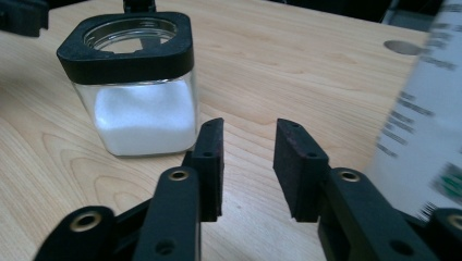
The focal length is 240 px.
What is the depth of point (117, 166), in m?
0.171
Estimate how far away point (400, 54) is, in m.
0.311
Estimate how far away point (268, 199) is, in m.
0.154
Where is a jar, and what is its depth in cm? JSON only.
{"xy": [125, 53], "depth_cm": 12.3}
